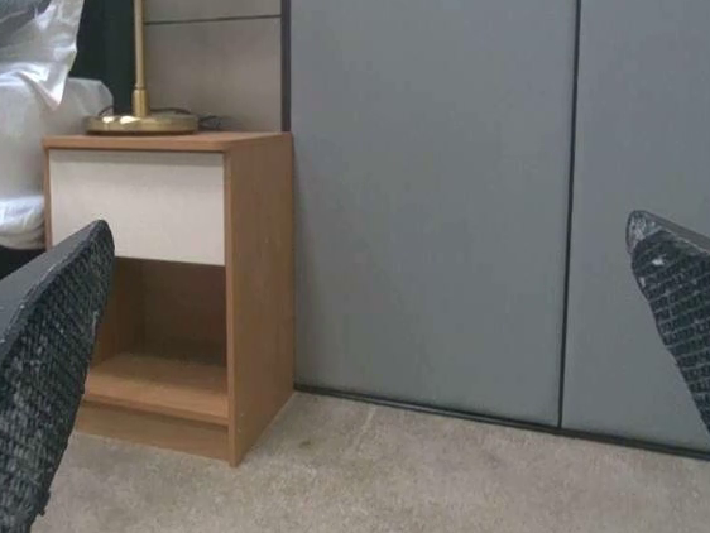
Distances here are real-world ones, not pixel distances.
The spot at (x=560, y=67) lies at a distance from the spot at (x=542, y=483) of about 52.4 cm.
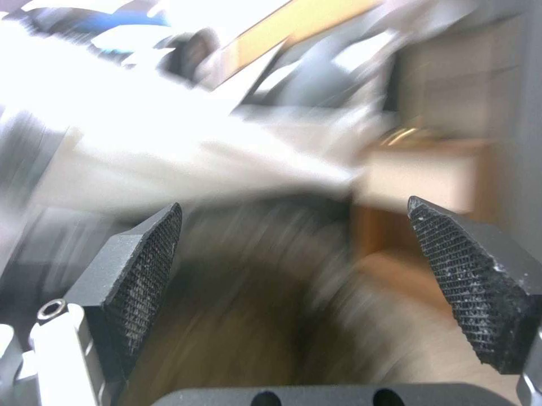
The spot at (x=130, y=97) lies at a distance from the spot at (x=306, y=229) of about 61.5 cm.
